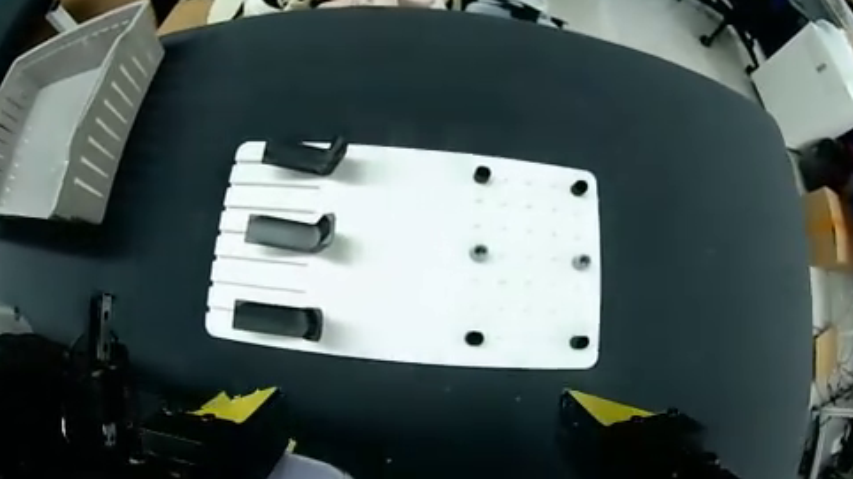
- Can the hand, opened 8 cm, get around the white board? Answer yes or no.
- no
